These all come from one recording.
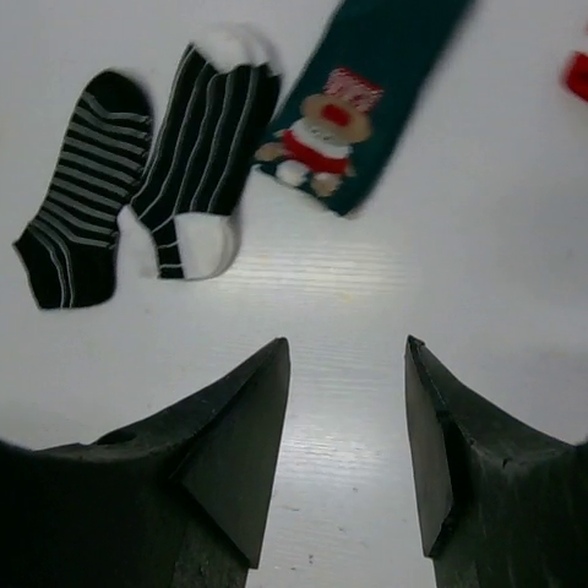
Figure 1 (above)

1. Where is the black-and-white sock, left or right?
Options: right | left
left
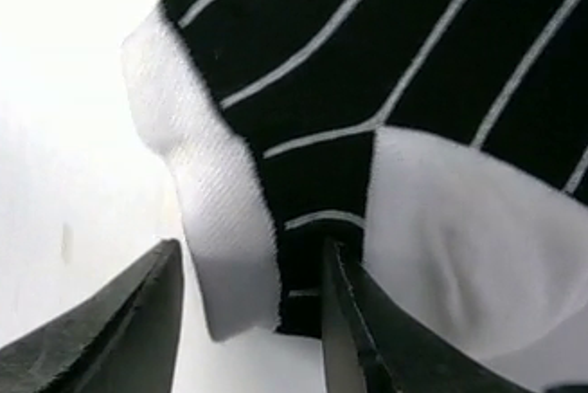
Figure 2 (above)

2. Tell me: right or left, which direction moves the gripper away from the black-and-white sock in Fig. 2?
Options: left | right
left
